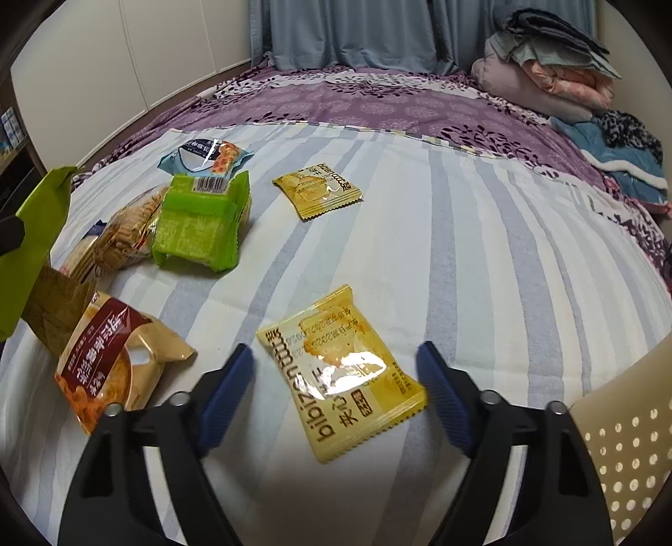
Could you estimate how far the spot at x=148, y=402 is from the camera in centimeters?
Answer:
About 10.5 centimeters
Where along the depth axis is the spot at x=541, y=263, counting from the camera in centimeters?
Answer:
About 15.3 centimeters
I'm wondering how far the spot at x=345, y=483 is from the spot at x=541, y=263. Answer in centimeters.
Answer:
About 19.6 centimeters
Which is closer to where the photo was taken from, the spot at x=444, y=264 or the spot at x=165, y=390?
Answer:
The spot at x=165, y=390
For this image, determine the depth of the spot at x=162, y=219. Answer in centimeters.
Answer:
About 14.8 centimeters
